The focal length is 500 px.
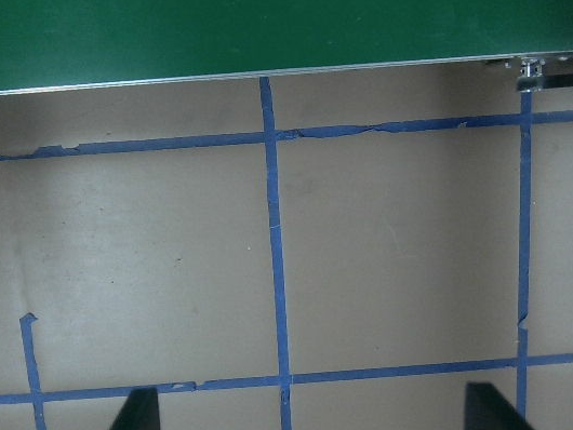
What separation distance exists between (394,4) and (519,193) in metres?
0.226

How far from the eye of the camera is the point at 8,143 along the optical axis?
45.5 cm

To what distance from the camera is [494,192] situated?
48.6 centimetres

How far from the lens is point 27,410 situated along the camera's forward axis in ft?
1.630

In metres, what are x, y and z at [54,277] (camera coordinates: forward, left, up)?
(0.477, 0.224, -0.060)

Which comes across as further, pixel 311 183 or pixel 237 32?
pixel 311 183

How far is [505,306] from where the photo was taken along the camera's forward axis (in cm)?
50.5

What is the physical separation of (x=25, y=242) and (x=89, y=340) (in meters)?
0.114

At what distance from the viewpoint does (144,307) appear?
1.595ft

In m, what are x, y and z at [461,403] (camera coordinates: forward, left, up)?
(0.519, -0.179, -0.194)

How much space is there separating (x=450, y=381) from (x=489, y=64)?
1.031ft

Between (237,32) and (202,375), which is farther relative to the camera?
(202,375)

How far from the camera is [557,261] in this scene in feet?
1.641

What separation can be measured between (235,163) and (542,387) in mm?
388

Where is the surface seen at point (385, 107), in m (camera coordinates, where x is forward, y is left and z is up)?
(0.468, -0.092, 0.100)

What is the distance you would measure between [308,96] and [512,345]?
1.059 feet

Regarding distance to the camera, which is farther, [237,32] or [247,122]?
[247,122]

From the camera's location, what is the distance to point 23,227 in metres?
0.468

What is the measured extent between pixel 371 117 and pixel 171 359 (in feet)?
1.004

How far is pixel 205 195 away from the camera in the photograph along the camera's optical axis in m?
0.472

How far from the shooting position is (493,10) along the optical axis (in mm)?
387
